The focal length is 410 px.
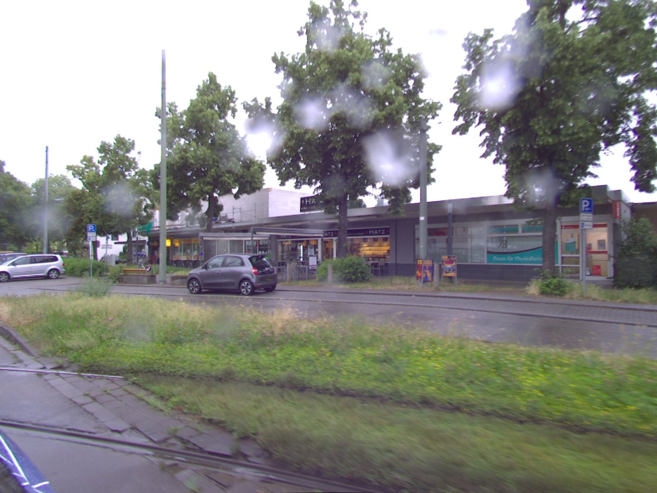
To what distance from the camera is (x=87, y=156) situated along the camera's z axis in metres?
41.0

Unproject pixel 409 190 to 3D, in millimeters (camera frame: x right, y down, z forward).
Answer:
(3528, -2407, 17899)

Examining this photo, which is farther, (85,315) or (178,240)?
(178,240)

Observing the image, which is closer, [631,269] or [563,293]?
[563,293]

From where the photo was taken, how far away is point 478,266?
66.9 feet

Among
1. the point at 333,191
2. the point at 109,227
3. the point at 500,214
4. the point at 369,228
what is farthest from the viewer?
the point at 109,227

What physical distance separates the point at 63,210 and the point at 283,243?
22.5m

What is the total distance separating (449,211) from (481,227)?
1790 mm

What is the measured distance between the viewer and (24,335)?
276 inches

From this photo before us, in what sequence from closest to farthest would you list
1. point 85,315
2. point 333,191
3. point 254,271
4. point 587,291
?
point 85,315 → point 587,291 → point 254,271 → point 333,191

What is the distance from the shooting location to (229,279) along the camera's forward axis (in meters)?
15.2

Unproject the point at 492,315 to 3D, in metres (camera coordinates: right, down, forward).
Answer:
(3.80, 1.55, 9.43)

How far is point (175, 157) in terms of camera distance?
23.1m

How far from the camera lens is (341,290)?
1562cm

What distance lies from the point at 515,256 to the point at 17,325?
61.4 feet

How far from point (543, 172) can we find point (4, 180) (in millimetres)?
55921

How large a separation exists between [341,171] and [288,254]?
1494 cm

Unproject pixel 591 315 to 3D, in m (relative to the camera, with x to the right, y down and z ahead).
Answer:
(6.17, 1.57, 9.56)

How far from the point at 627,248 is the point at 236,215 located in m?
26.8

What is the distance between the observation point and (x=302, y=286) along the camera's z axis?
18.0m

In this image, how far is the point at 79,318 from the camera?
7.45 meters

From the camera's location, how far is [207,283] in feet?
51.6
